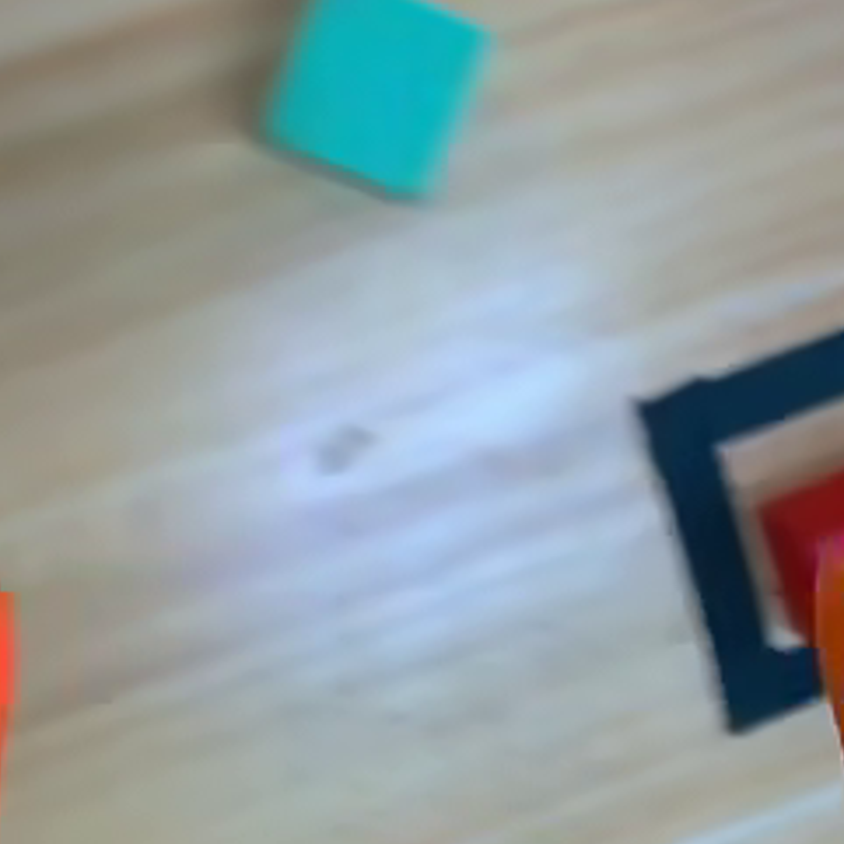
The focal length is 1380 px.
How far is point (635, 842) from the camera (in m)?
0.40
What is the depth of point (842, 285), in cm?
37.0
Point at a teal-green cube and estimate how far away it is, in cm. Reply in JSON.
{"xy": [379, 78], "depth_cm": 30.3}
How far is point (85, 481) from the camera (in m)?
0.36
